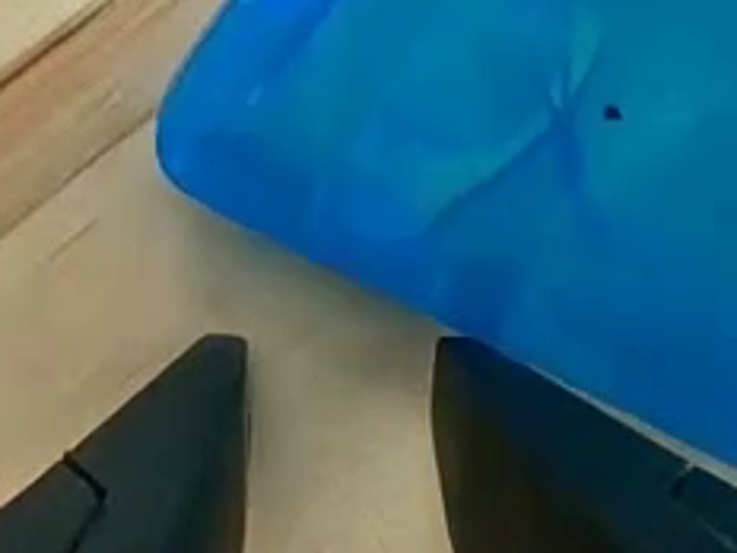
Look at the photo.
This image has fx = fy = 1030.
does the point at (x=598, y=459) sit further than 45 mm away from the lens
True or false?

true

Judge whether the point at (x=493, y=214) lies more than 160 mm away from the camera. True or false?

false

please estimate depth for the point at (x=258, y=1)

93 mm

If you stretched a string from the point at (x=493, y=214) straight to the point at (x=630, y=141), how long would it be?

16 mm

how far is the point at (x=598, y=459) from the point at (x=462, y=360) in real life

22 mm

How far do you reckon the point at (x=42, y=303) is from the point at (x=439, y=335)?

40 mm

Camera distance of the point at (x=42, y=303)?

95 mm

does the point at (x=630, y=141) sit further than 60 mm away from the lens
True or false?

true

